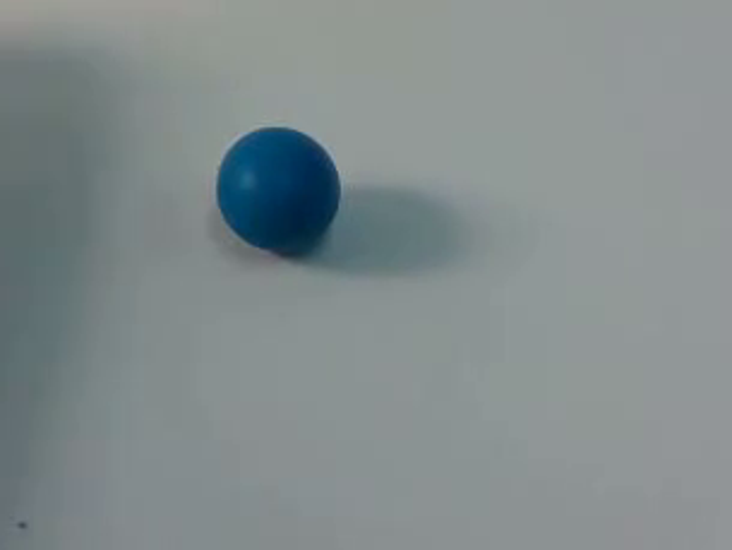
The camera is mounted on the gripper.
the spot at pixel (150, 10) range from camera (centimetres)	61.6
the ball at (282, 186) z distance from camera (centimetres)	49.7
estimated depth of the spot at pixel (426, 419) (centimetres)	47.8
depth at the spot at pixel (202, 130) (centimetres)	56.7
